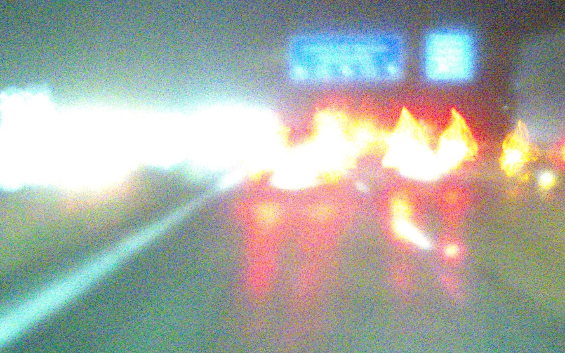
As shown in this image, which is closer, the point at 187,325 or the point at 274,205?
the point at 187,325

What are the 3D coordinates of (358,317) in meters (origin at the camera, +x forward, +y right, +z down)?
(11.58, 0.62, 1.15)

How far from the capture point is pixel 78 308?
40.6 feet

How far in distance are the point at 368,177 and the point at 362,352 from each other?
19.8m

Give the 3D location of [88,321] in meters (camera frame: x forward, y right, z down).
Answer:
(11.21, -1.53, 1.14)

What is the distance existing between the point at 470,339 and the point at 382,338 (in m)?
0.71

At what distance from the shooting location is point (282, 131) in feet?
97.6

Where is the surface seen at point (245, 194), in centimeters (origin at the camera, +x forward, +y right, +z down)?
(2985, -78, 38)

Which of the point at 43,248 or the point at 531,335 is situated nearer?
the point at 531,335

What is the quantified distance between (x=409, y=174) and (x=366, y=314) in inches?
1096

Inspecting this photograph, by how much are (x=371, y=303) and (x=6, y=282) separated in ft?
12.2

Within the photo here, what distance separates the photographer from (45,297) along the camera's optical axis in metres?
13.0

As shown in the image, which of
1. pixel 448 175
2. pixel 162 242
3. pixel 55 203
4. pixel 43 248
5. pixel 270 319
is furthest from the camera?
pixel 448 175

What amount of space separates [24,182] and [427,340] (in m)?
8.88

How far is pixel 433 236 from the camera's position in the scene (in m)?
20.6

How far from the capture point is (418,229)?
22274mm

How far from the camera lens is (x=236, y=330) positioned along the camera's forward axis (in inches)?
436

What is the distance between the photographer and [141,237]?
20.2 metres

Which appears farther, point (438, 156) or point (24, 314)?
point (438, 156)

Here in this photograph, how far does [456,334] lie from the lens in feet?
35.6

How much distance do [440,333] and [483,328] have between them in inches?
17.6

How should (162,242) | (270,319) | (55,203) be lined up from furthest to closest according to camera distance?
(162,242) → (55,203) → (270,319)

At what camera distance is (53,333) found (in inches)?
434
